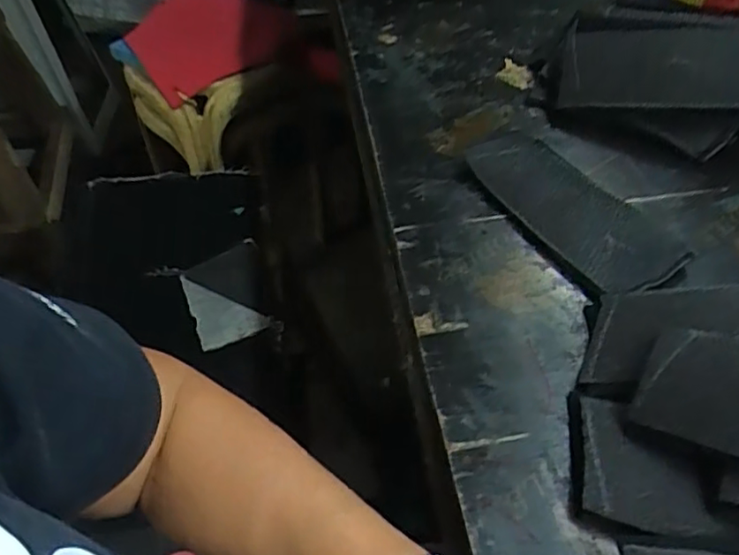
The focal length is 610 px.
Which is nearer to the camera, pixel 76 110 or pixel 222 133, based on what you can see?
pixel 222 133

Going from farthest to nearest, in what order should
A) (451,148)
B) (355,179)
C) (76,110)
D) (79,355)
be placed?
(76,110) > (355,179) > (451,148) > (79,355)

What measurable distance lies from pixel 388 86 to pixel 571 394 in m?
0.34

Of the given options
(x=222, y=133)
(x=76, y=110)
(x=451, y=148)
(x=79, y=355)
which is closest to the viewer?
(x=79, y=355)

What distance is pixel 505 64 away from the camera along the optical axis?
58.1 centimetres

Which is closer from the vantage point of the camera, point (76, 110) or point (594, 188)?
point (594, 188)

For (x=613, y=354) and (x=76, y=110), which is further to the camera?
(x=76, y=110)

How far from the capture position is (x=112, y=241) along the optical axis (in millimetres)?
1088

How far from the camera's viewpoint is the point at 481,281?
440 millimetres

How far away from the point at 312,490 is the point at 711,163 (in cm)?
40.4

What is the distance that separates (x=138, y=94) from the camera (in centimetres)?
118.9

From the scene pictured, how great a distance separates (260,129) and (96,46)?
156.7 cm

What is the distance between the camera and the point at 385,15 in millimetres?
652

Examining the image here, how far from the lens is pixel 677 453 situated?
0.33 metres

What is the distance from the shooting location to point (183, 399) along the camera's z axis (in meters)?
0.33

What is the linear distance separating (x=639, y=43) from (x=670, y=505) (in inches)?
14.21

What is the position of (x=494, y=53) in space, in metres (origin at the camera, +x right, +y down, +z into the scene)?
(0.121, -0.216, 0.592)

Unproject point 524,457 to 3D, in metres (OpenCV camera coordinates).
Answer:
(0.090, 0.105, 0.358)

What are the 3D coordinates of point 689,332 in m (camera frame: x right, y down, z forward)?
(0.185, 0.032, 0.357)

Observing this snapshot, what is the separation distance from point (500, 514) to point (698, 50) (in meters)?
0.39

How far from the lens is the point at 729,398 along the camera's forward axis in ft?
1.05

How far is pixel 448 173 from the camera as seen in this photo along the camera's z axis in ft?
1.65

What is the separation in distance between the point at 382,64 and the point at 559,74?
180mm
